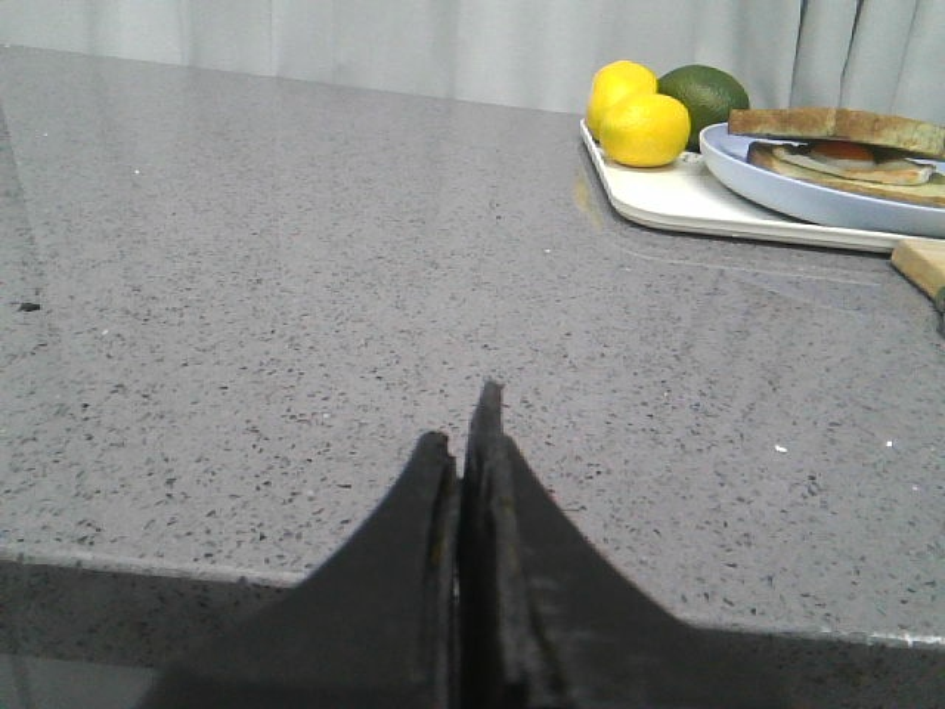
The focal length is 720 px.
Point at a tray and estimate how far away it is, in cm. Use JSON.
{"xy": [681, 198], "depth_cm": 51.5}
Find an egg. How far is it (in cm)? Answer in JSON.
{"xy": [842, 158], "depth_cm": 51.3}
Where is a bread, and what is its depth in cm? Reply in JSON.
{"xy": [913, 136], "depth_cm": 49.0}
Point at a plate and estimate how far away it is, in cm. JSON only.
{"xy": [805, 200], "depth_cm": 45.9}
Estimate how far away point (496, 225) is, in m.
0.432
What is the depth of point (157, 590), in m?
0.186
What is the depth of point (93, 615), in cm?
19.0
